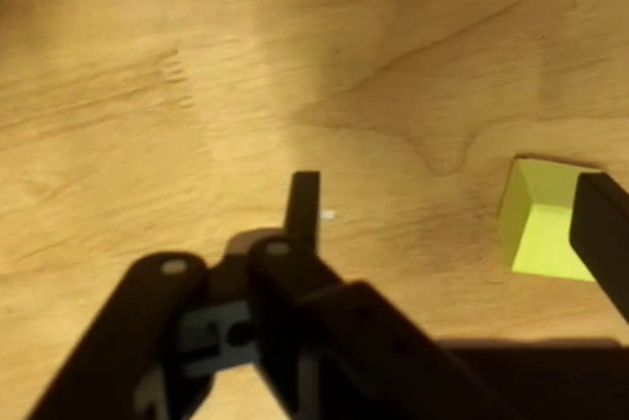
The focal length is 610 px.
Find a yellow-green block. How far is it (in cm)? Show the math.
Position in the image: (542, 180)
Edges: (545, 275), (549, 161)
Size in the image = √((549 - 545)² + (275 - 161)²) = 114 px
Physical size ≈ 4.2 cm
Depth = focal length · physical size / size in the image = 610 · 4.2 / 114 = 22.5 cm
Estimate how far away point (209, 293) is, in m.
0.112
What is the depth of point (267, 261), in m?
0.116
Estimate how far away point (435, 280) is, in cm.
25.6
